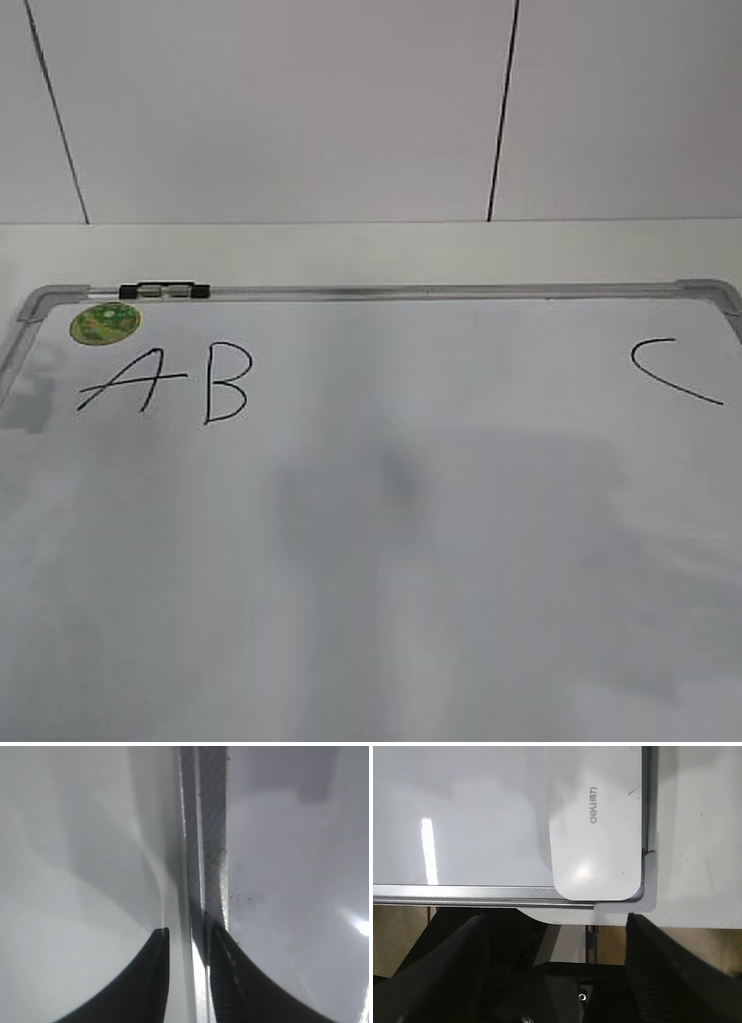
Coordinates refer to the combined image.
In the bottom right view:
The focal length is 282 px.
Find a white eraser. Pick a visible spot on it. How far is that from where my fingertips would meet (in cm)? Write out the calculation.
Where the fingertips would meet: at (556, 933), depth ≈ 12.1 cm
White eraser: at (598, 827), depth ≈ 18.4 cm
Forward = object depth - fingertip depth = 18.4 - 12.1 = 6.3 cm
Right of the fingertips ≈ 2.7 cm
Down from the fingertips ≈ -5.6 cm
Straight-line distance = √(forward² + right² + down²) = √(6.3² + 2.7² + (-5.6)²) = 8.9 cm
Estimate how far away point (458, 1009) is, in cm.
8.8
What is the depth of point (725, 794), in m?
0.21
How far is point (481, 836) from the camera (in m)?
0.23
